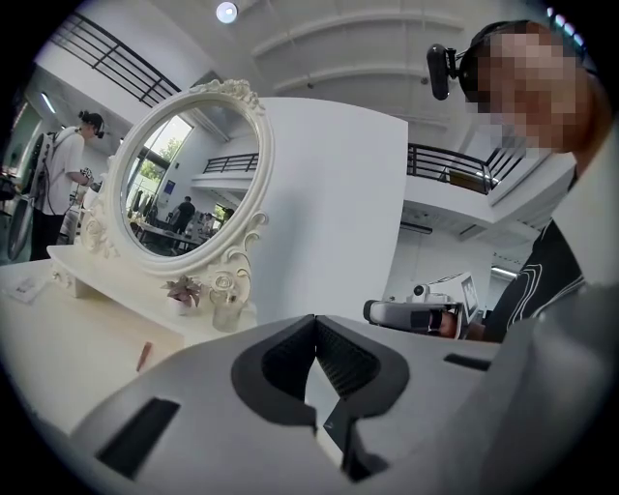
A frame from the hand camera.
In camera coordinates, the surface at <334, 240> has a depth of 642 mm.
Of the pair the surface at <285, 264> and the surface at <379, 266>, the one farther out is the surface at <285, 264>.
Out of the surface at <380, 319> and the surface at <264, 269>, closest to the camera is the surface at <380, 319>.
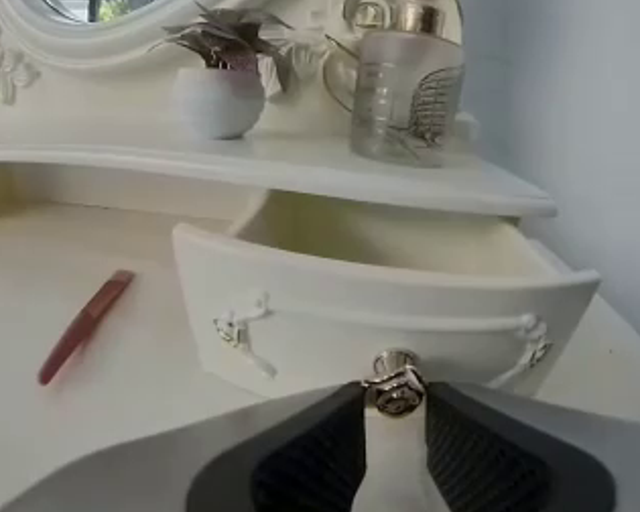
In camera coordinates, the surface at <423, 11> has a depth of 139 mm.
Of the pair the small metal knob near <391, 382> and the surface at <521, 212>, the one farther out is the surface at <521, 212>.
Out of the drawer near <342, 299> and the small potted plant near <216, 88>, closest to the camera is the drawer.
